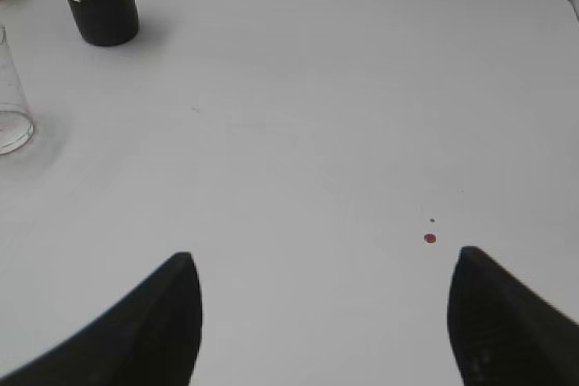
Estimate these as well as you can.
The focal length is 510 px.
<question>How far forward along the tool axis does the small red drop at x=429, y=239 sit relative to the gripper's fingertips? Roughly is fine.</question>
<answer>24 cm</answer>
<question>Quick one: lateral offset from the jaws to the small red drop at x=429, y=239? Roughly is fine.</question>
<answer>right: 8 cm</answer>
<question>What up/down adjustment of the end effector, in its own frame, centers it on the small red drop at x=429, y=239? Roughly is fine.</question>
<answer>down: 13 cm</answer>
